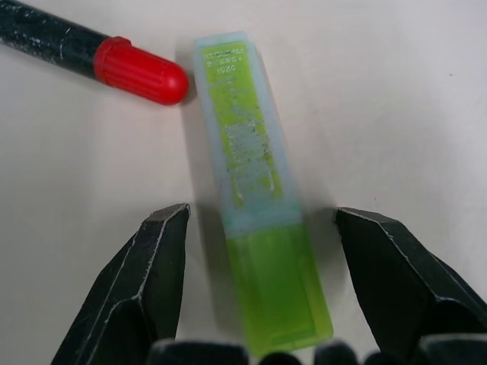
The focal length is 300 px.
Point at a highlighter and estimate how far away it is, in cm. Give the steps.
Position in the image: (255, 198)
Opposite edges: (220, 201), (293, 183)
Apparent span = √((293 - 220)² + (201 - 183)²) = 75 px
Real span ≈ 2.4 cm
Distance from the camera = focal length · real span / apparent span = 300 · 2.4 / 75 = 9.6 cm
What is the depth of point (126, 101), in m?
0.12
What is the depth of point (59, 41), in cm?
11.0
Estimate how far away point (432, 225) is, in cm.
10.7
